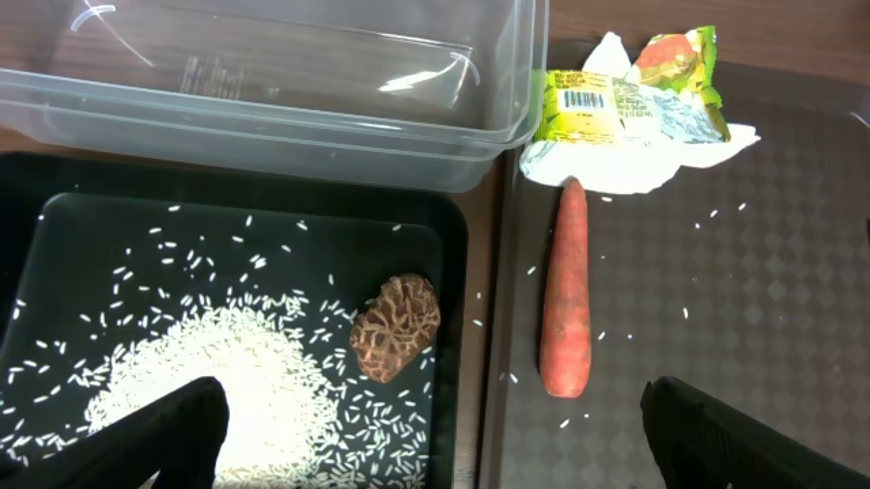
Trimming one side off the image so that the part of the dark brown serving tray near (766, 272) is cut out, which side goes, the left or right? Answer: right
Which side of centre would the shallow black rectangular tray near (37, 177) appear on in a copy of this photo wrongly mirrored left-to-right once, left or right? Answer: right
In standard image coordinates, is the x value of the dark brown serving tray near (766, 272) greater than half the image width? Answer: yes
